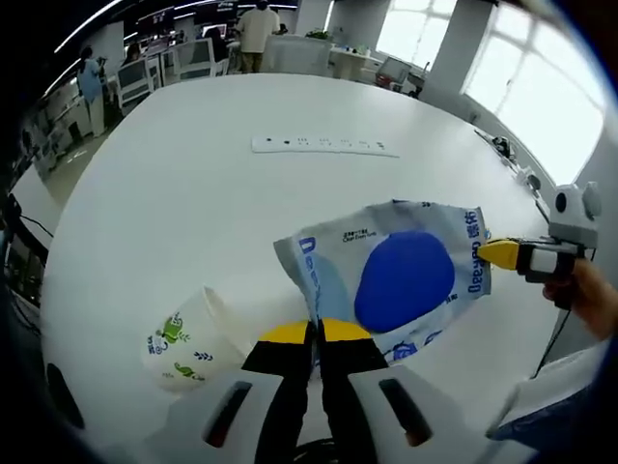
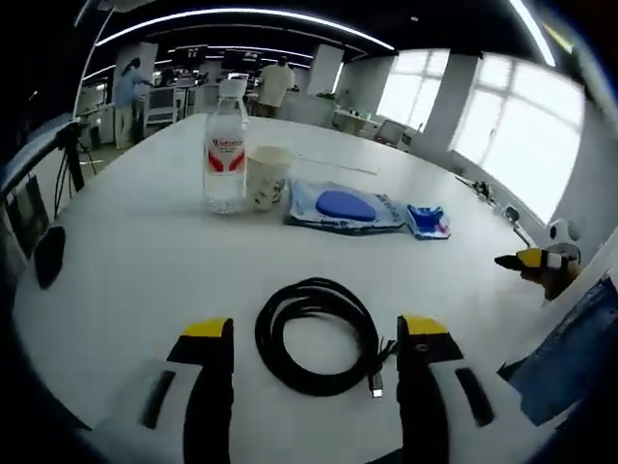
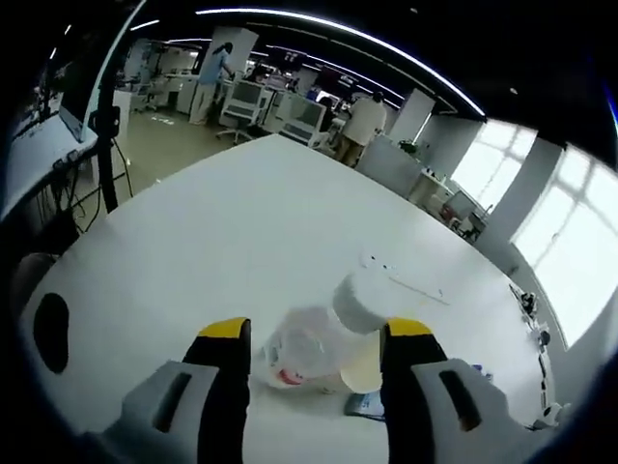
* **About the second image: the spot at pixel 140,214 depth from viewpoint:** 0.211 m
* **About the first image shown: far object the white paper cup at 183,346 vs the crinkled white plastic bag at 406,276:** the crinkled white plastic bag
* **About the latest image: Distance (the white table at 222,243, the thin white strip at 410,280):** 0.401 m
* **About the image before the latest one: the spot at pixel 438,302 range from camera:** 0.229 m
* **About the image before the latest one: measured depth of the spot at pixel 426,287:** 0.246 m
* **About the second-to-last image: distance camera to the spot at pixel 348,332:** 0.174 m
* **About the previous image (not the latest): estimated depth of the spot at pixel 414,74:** 2.750 m
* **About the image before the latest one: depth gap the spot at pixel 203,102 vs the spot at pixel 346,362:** 1.844 m
